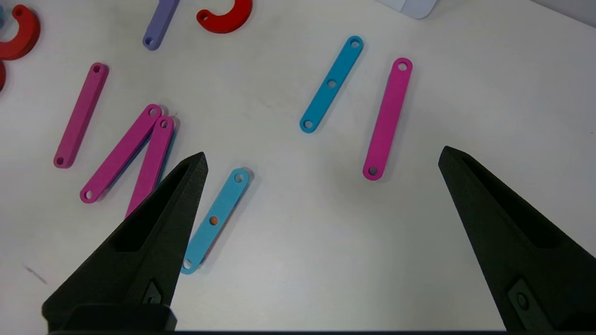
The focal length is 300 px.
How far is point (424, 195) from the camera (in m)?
0.303
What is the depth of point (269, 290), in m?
0.302
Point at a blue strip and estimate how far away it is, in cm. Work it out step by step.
Location: (323, 98)
Edge pixels: (304, 132), (359, 37)
Span in pixels = sqrt((359 - 304)**2 + (132 - 37)**2) = 110 px
Physical span ~ 12.1 cm
Depth = focal length * physical span / span in pixels = 300 * 12.1 / 110 = 33.0 cm
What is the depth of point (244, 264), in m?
0.308
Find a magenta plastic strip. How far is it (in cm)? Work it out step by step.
Location: (131, 142)
Edge pixels: (84, 202), (159, 106)
Span in pixels = sqrt((159 - 84)**2 + (202 - 106)**2) = 122 px
Physical span ~ 13.0 cm
Depth = focal length * physical span / span in pixels = 300 * 13.0 / 122 = 32.0 cm
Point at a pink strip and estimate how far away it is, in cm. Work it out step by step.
Location: (379, 148)
Edge pixels: (370, 180), (404, 58)
Span in pixels = sqrt((404 - 370)**2 + (180 - 58)**2) = 127 px
Physical span ~ 13.3 cm
Depth = focal length * physical span / span in pixels = 300 * 13.3 / 127 = 31.4 cm
